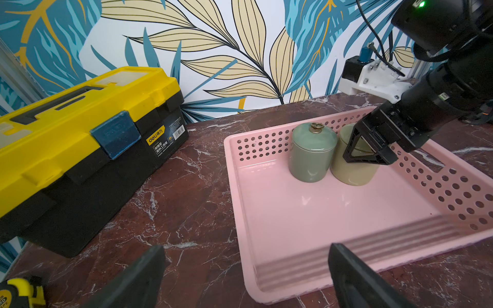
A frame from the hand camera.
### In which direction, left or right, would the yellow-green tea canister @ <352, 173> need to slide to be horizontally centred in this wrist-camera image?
left

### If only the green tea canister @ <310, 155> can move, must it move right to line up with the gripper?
nope

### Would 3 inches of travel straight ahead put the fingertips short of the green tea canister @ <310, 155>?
yep

